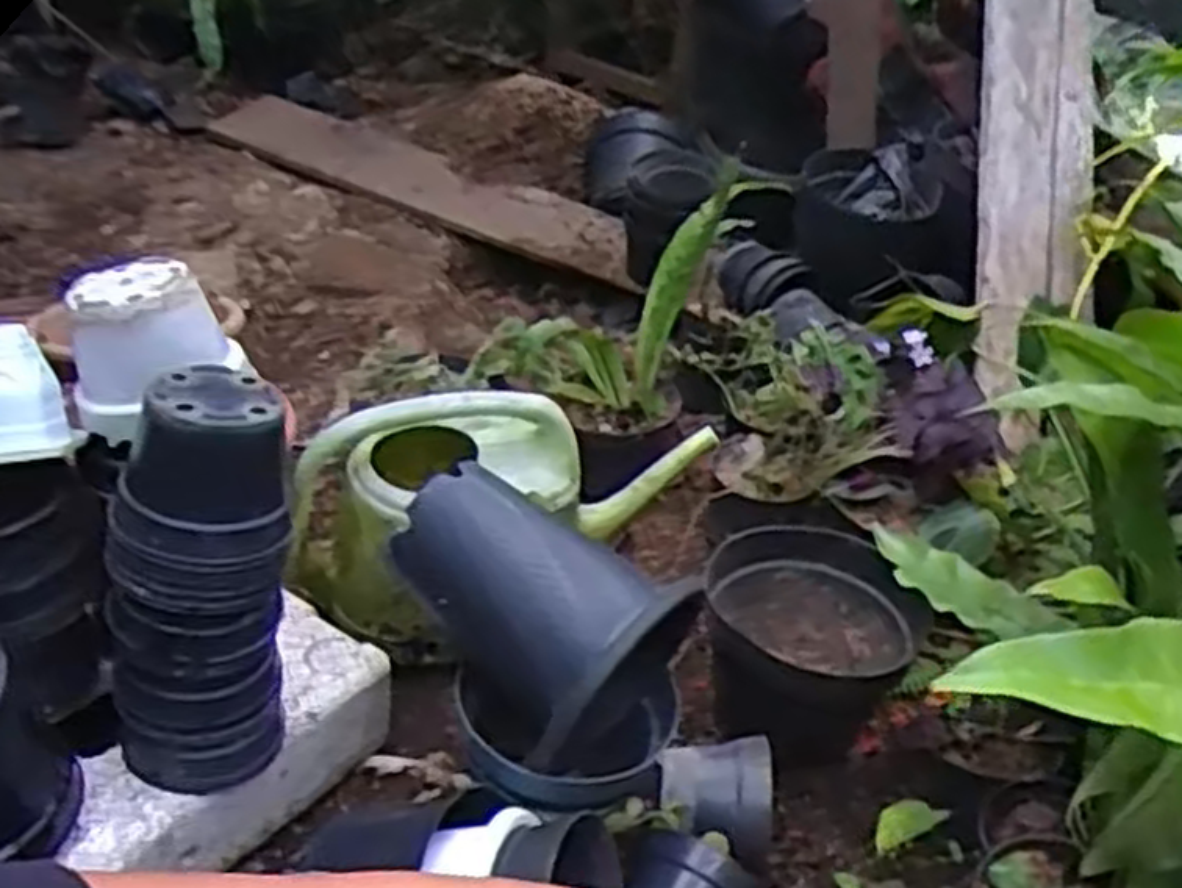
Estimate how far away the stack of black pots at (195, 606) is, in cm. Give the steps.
Edges: (195, 366), (195, 794)
Actual size: about 33.0 cm
Size in pixels = 794 - 366 = 428 px
Focal length: about 1170 px
Distance = focal length * actual size / size in pixels = 1170 * 33.0 / 428 = 90.2 cm
